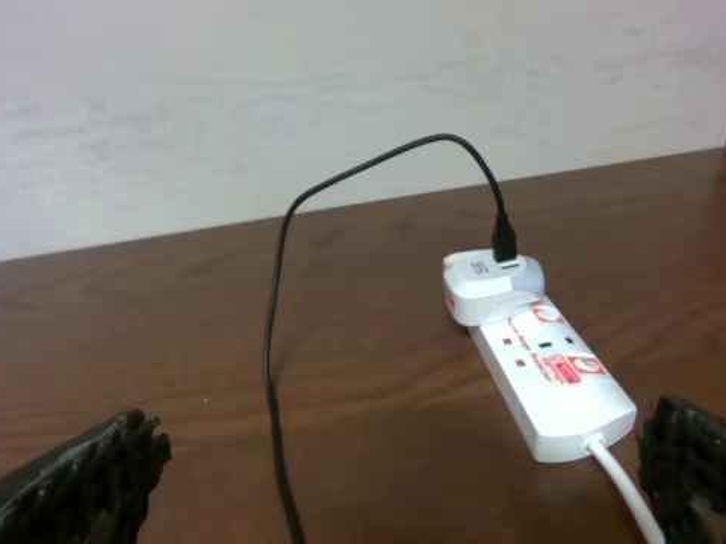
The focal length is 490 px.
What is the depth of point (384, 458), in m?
0.29
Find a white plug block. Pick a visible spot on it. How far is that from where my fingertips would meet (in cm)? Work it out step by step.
Where the fingertips would meet: pixel (387, 449), depth: about 9.5 cm
White plug block: pixel (566, 399), depth: about 28.1 cm
Forward = object depth - fingertip depth = 28.1 - 9.5 = 18.6 cm
Right of the fingertips: about 10.2 cm
Down from the fingertips: about 4.0 cm
Total distance = sqrt(forward^2 + right^2 + down^2) = sqrt(18.6^2 + 10.2^2 + 4.0^2) = 21.6 cm
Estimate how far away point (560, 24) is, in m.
0.56
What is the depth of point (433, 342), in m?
0.38
